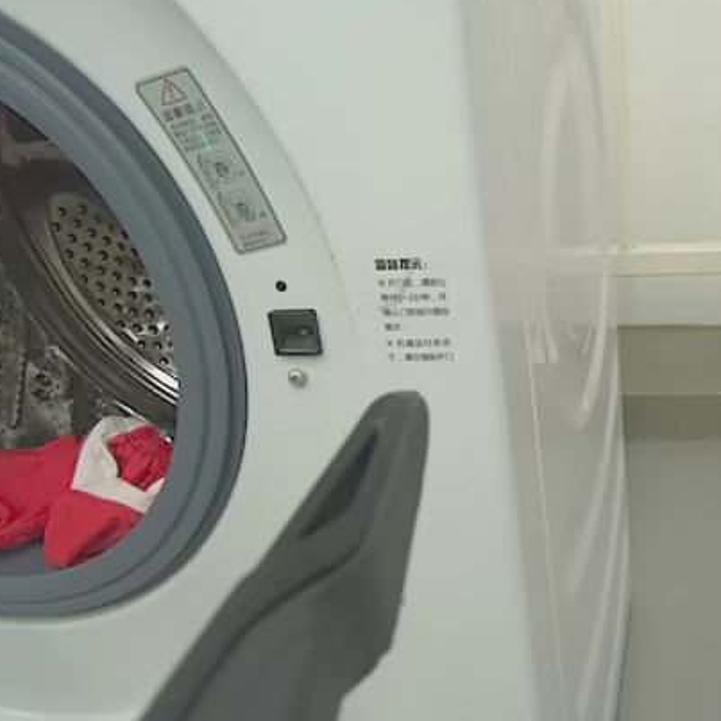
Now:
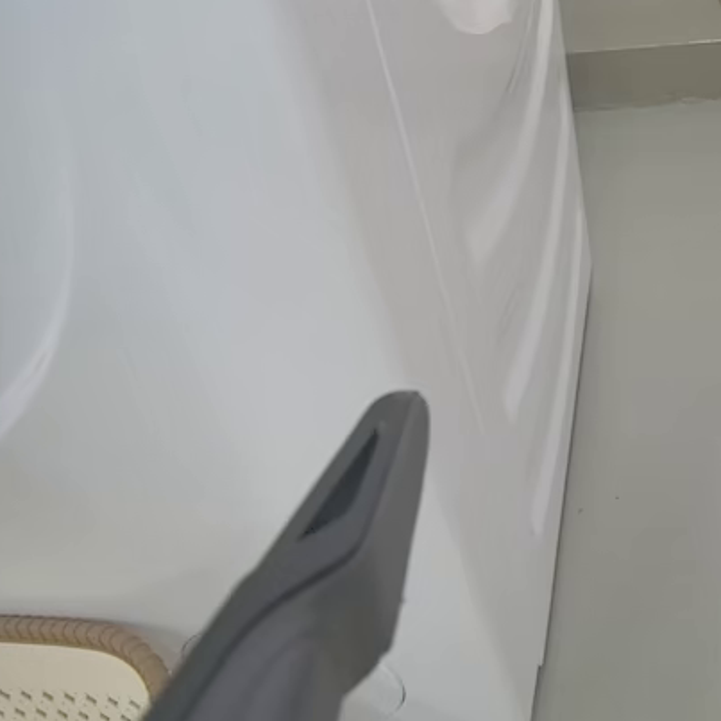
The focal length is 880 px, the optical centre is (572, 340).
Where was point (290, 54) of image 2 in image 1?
[507, 489]
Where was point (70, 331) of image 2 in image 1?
hidden
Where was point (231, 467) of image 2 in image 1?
out of view
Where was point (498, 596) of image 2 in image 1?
out of view
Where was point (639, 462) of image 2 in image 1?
out of view
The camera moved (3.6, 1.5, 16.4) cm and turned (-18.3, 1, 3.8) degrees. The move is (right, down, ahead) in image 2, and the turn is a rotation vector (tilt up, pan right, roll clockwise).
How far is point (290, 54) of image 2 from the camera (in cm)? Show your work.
Same point in image 1: (507, 489)
Lens distortion: small
Without the rotation = (507, 489) rotated by (18.3, -1, -3.8) degrees = (492, 210)
Shift in x = 492 - 290 = 202 px
Pixels from centre = 492 - 572 = -80 px
Depth = (focal length * move right - pixels from centre * move ahead) / shift = (880 * 3.6 - (-80) * 16.4) / 202 = (3168 - (-1312)) / 202 = 4480 / 202 = 22.2 cm
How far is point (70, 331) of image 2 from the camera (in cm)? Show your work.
Same point in image 1: hidden, so can't triangulate
Estimated depth: about 28.7 cm
